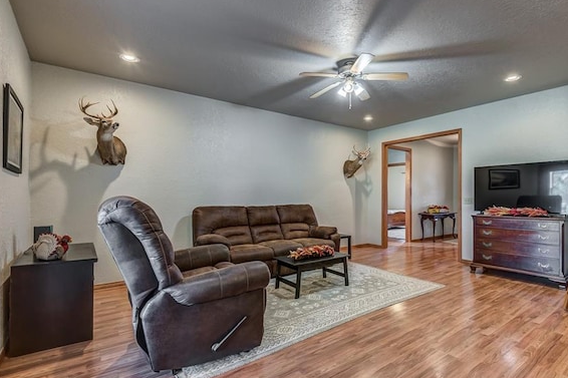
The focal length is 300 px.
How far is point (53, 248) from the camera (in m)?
2.459
